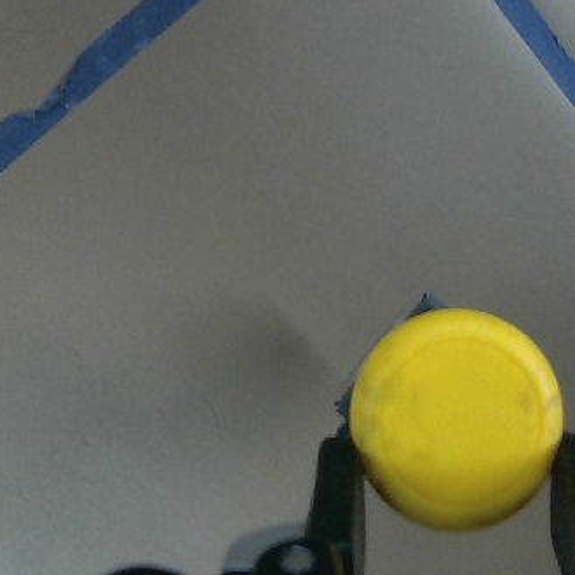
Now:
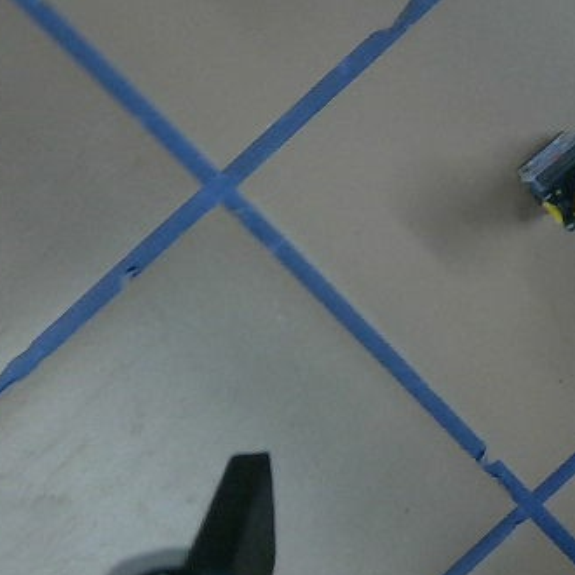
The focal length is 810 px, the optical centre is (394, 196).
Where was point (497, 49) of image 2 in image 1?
[232, 142]
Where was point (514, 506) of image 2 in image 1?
out of view
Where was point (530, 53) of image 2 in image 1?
[289, 147]
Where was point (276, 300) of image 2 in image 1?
out of view
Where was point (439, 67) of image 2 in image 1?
[132, 172]
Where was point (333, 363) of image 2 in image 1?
out of view
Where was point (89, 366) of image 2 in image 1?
out of view
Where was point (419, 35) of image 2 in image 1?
[92, 121]
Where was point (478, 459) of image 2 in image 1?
out of view
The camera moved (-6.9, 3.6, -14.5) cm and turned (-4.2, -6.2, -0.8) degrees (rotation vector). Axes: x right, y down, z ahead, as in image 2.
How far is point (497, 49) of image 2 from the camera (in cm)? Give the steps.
In image 1: (232, 142)
Lens distortion: small
Without the rotation = (232, 142) rotated by (4.2, 6.2, 0.8) degrees = (322, 82)
Shift in x = 322 - 497 = -175 px
Pixels from centre = 322 - 394 = -72 px
Depth = (focal length * move right - pixels from centre * move ahead) / shift = (810 * (-6.9) - (-72) * (-14.5)) / (-175) = (-5589 - 1044) / (-175) = -6633 / (-175) = 37.9 cm
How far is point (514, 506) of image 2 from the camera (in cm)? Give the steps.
In image 1: out of view, so can't triangulate
Depth by eye ≈ 42.9 cm
